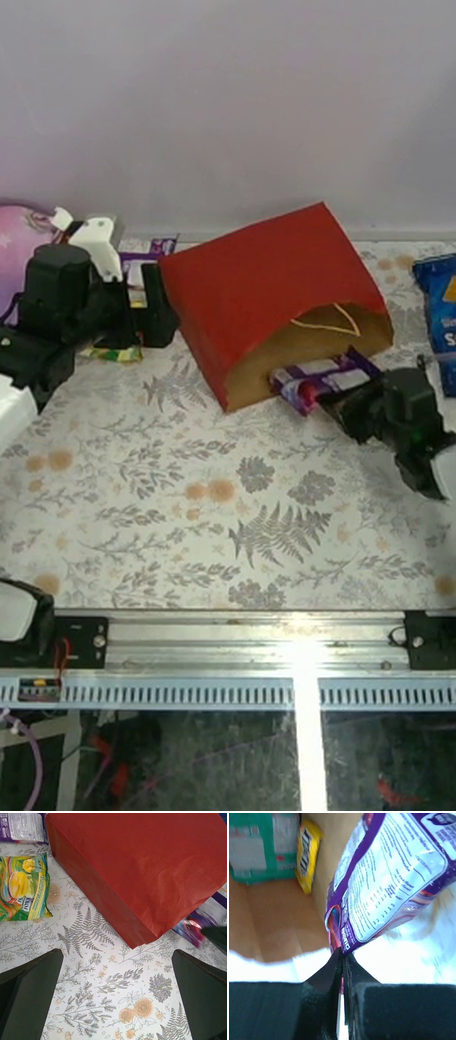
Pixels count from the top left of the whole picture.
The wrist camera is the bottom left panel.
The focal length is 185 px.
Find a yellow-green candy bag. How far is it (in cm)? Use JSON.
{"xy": [6, 888], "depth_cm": 33.1}
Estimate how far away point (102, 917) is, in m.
0.404
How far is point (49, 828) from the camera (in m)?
0.308
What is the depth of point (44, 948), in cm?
36.2
